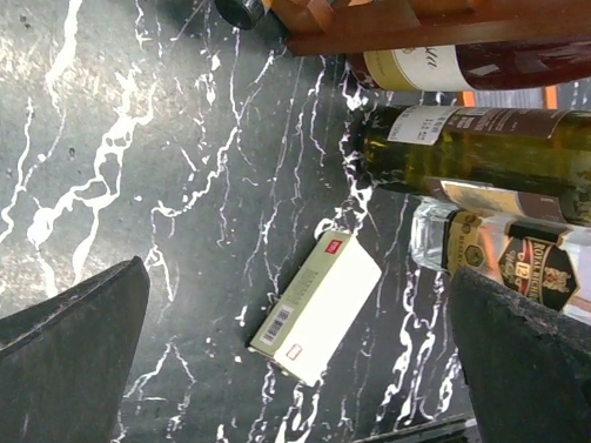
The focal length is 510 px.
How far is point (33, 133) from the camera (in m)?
0.272
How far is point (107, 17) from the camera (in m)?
0.286
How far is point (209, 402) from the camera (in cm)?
38.0
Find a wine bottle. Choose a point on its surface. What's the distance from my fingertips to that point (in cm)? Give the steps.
Where the fingertips would meet: pixel (294, 268), depth ≈ 14.9 cm
Wine bottle: pixel (562, 167), depth ≈ 30.6 cm
Forward = object depth − fingertip depth = 30.6 − 14.9 = 15.7 cm
Right of the fingertips ≈ 16.0 cm
Down from the fingertips ≈ -4.2 cm
Distance = √(forward² + right² + down²) = √(15.7² + 16.0² + (-4.2)²) = 22.8 cm
